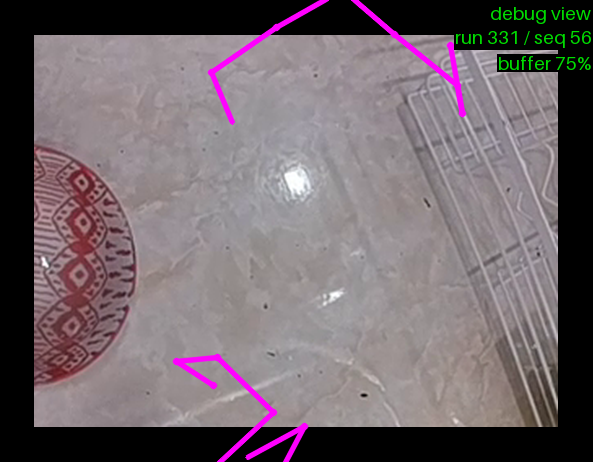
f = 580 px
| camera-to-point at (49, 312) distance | 29.5 cm |
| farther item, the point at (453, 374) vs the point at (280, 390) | the point at (453, 374) |
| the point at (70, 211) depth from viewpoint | 30.1 cm |
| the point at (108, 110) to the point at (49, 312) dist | 14.3 cm |
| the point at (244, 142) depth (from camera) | 40.4 cm |
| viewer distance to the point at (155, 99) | 38.2 cm |
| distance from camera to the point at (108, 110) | 36.6 cm |
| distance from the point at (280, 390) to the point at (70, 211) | 17.9 cm |
